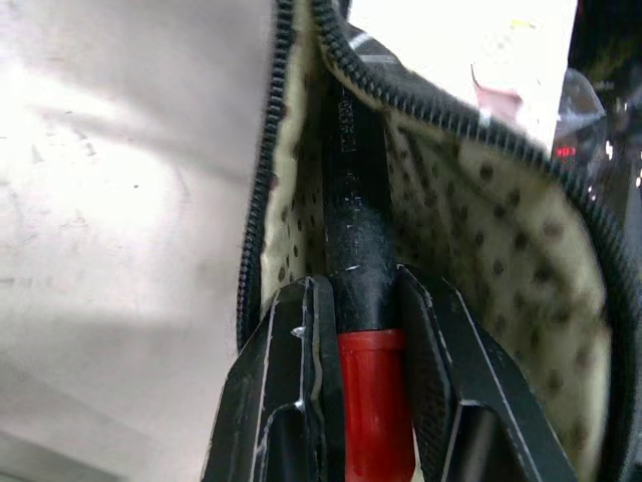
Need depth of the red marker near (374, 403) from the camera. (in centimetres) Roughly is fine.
~8 centimetres.

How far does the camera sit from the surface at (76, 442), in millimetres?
~146 millimetres.

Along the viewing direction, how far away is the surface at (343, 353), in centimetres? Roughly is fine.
~8 centimetres.

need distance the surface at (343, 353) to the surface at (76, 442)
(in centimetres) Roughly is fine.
~12 centimetres.

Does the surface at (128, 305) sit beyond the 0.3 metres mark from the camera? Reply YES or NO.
NO.

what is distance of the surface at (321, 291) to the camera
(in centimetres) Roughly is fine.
~8 centimetres.

